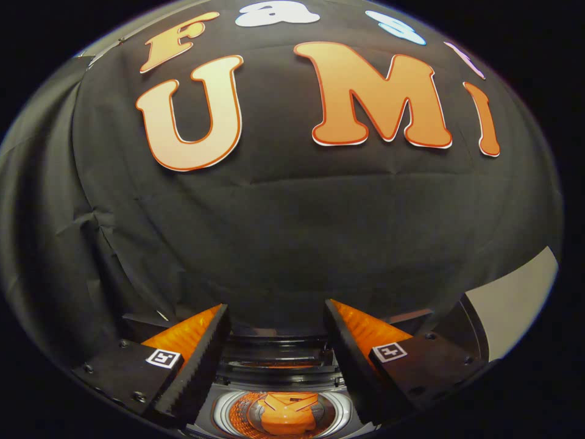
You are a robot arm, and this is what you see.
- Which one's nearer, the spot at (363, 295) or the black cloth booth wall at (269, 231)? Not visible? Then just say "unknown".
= black cloth booth wall at (269, 231)
